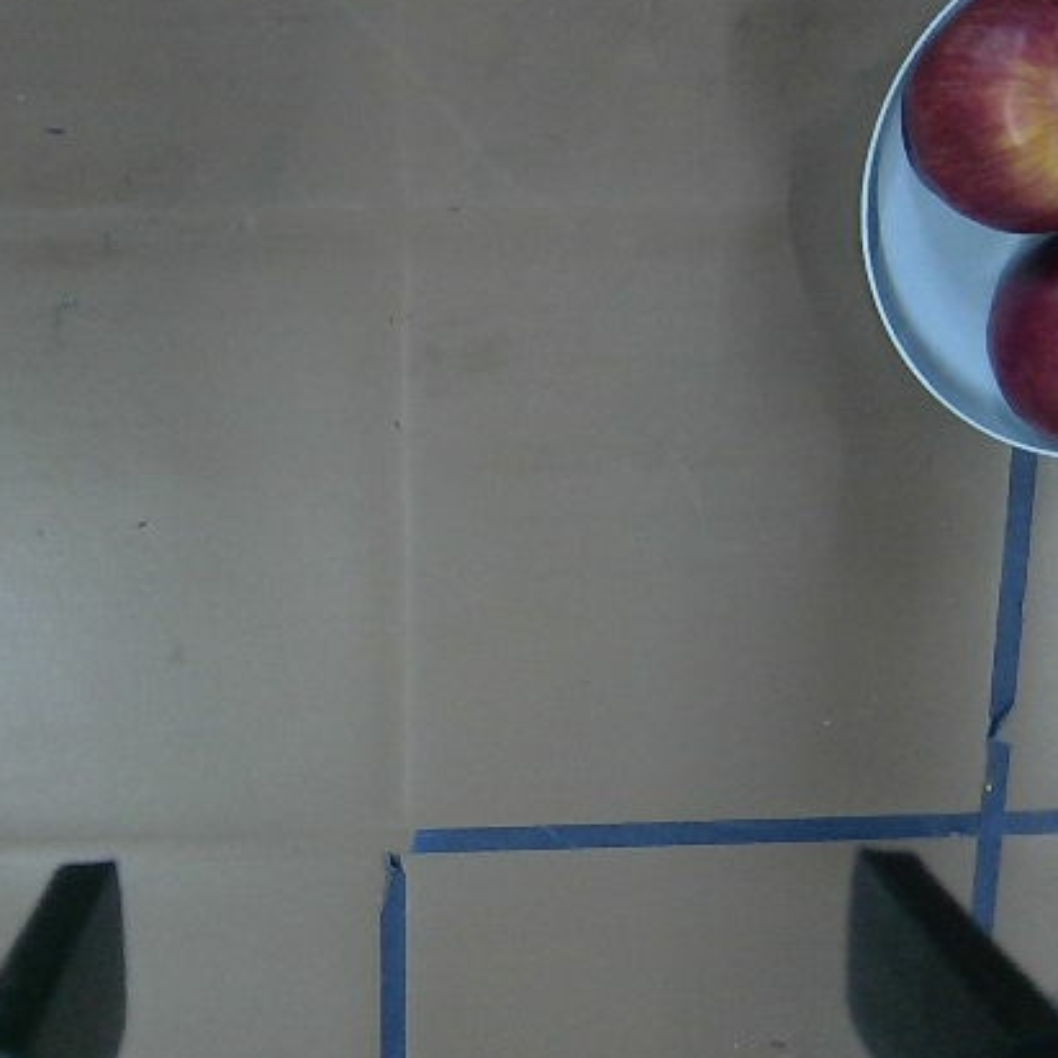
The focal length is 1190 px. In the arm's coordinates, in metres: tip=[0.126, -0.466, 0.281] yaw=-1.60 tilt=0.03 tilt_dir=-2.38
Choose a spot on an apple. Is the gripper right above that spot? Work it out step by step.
Apple: at (1049, 93)
Where the gripper would land: (407, 522)
Error right in the picture: about 0.190 m
Error up in the picture: about 0.140 m
Picture right, in the arm's axes = (cos(yaw), sin(yaw)) = (cos(-1.60), sin(-1.60)) = (-0.029, -1.000)
Picture up, in the arm's axes = (-sin(yaw), cos(yaw)) = (1.000, -0.029)
Move = error right * picture right + error up * picture up = 0.190 * (-0.029, -1.000) + 0.140 * (1.000, -0.029) = (0.134, -0.194) m
Target = tip + move = (0.126, -0.466) + (0.134, -0.194) = (0.260, -0.660) m
Length of the move = sqrt(0.134^2 + (-0.194)^2) = 0.236 m
Lined up (within 0.02 m)? 0.236 >= 0.02, so no
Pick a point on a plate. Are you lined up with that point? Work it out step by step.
Plate: at (936, 263)
Where the gripper would land: (407, 522)
Error right in the picture: about 0.189 m
Error up in the picture: about 0.093 m
Picture right, in the arm's axes = (cos(yaw), sin(yaw)) = (cos(-1.60), sin(-1.60)) = (-0.029, -1.000)
Picture up, in the arm's axes = (-sin(yaw), cos(yaw)) = (1.000, -0.029)
Move = error right * picture right + error up * picture up = 0.189 * (-0.029, -1.000) + 0.093 * (1.000, -0.029) = (0.088, -0.192) m
Target = tip + move = (0.126, -0.466) + (0.088, -0.192) = (0.214, -0.658) m
Length of the move = sqrt(0.088^2 + (-0.192)^2) = 0.211 m
Lined up (within 0.02 m)? 0.211 >= 0.02, so no
